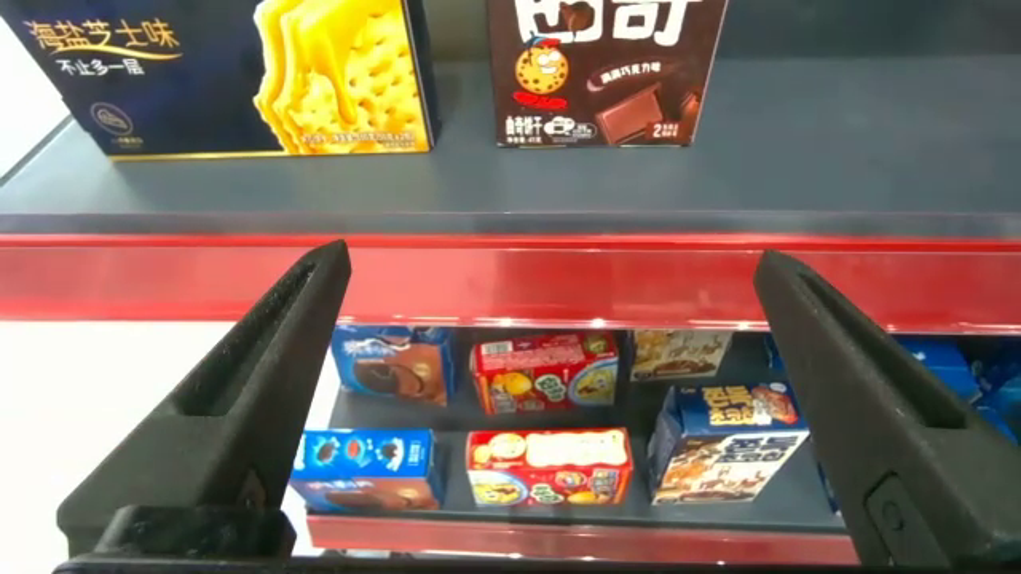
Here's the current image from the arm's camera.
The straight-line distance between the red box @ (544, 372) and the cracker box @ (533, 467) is 97 mm.
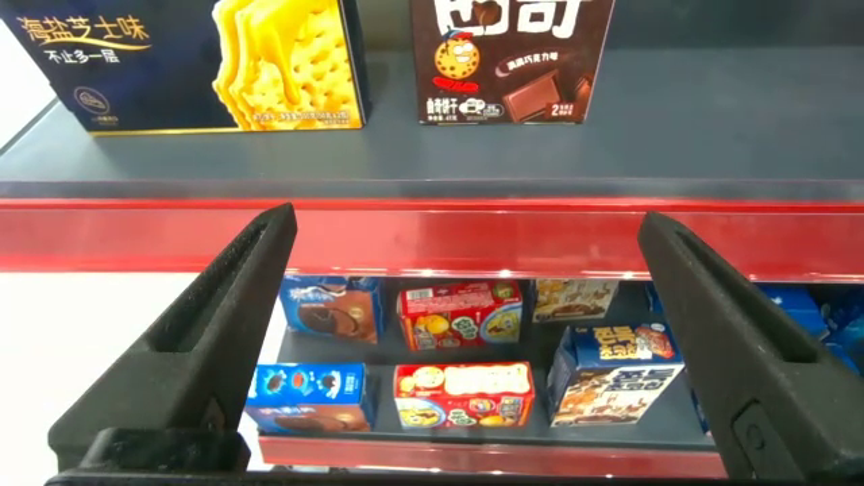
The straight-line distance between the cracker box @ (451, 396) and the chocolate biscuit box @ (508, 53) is 335 mm.
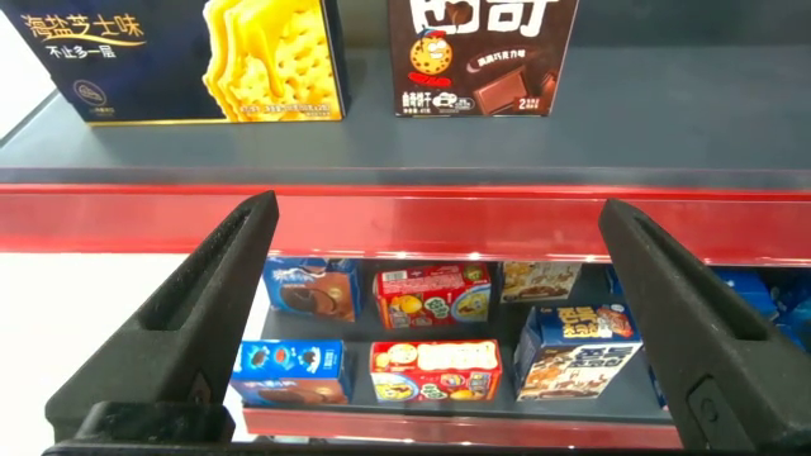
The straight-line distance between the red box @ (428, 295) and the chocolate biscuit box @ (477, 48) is 345 mm.
